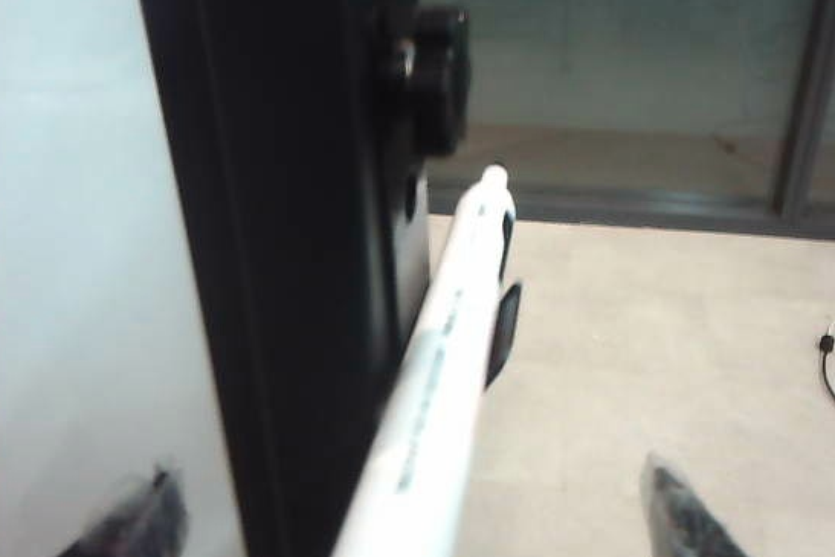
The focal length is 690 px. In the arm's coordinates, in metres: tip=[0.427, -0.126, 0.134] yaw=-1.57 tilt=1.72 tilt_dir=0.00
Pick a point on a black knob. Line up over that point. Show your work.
Black knob: at (435, 77)
Spot straight below the gripper: (413, 481)
Gap right in the picture ≈ 0.001 m
Gap up in the picture ≈ 0.025 m
Picture right, in the arm's axes = (cos(yaw), sin(yaw)) = (cos(-1.57), sin(-1.57)) = (0.001, -1.000)
Picture up, in the arm's axes = (-sin(yaw), cos(yaw)) = (1.000, 0.001)
Move = gap right × picture right + gap up × picture up = 0.001 × (0.001, -1.000) + 0.025 × (1.000, 0.001) = (0.025, -0.001) m
Target = tip + move = (0.427, -0.126) + (0.025, -0.001) = (0.452, -0.127) m
Length of the move = √(0.025² + (-0.001)²) = 0.025 m
Already lined up (within 0.02 m)? 0.025 ≥ 0.02, so no
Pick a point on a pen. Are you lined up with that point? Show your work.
Pen: at (441, 368)
Spot straight below the gripper: (413, 481)
Gap right in the picture ≈ 0.002 m
Gap up in the picture ≈ 0.022 m
Picture right, in the arm's axes = (cos(yaw), sin(yaw)) = (cos(-1.57), sin(-1.57)) = (0.001, -1.000)
Picture up, in the arm's axes = (-sin(yaw), cos(yaw)) = (1.000, 0.001)
Move = gap right × picture right + gap up × picture up = 0.002 × (0.001, -1.000) + 0.022 × (1.000, 0.001) = (0.022, -0.002) m
Target = tip + move = (0.427, -0.126) + (0.022, -0.002) = (0.449, -0.128) m
Length of the move = √(0.022² + (-0.002)²) = 0.022 m
Lined up (within 0.02 m)? 0.022 ≥ 0.02, so no
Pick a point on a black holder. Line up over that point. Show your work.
Black holder: at (501, 325)
Spot straight below the gripper: (413, 481)
Gap right in the picture ≈ 0.012 m
Gap up in the picture ≈ 0.041 m
Picture right, in the arm's axes = (cos(yaw), sin(yaw)) = (cos(-1.57), sin(-1.57)) = (0.001, -1.000)
Picture up, in the arm's axes = (-sin(yaw), cos(yaw)) = (1.000, 0.001)
Move = gap right × picture right + gap up × picture up = 0.012 × (0.001, -1.000) + 0.041 × (1.000, 0.001) = (0.041, -0.012) m
Target = tip + move = (0.427, -0.126) + (0.041, -0.012) = (0.468, -0.138) m
Length of the move = √(0.041² + (-0.012)²) = 0.043 m
Already lined up (within 0.02 m)? 0.043 ≥ 0.02, so no
